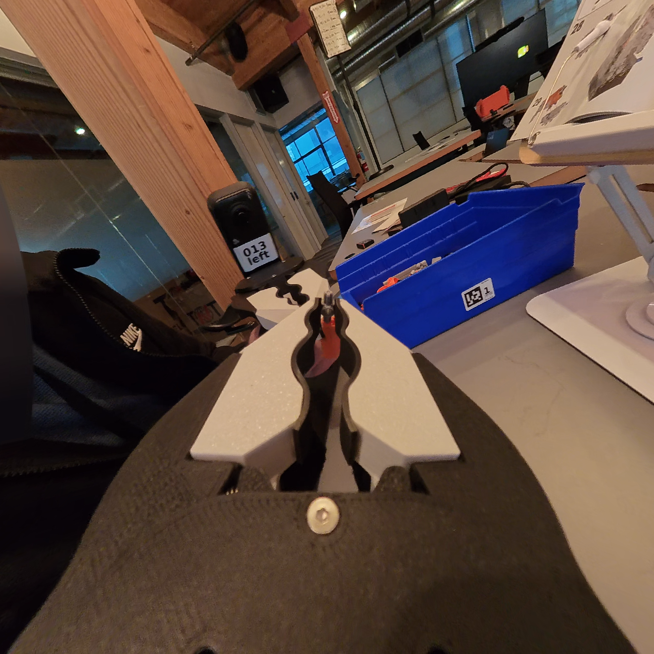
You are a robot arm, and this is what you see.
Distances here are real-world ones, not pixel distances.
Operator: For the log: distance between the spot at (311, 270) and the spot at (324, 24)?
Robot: 2.911 m
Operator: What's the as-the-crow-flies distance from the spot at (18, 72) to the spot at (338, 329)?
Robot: 2.920 m
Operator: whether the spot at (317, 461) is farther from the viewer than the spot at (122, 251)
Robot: no
